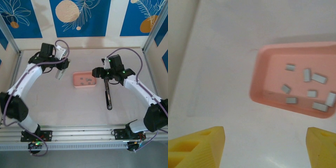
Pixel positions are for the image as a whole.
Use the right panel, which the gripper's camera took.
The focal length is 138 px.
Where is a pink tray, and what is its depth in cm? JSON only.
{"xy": [299, 46], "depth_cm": 27.5}
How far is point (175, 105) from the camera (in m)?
0.594
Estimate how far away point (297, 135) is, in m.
0.277
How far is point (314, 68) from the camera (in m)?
0.281
